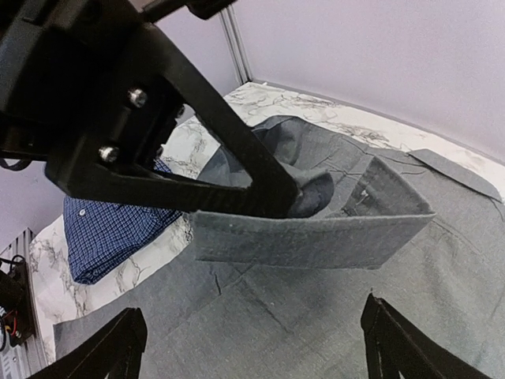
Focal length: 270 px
How far ahead of the fingertips, along the approach axis, is the grey cloth near (223, 320)?
=> around 12.2 cm
The gripper needs to line up with the grey cloth near (223, 320); what side-to-side move does that take?
=> left 2.5 cm
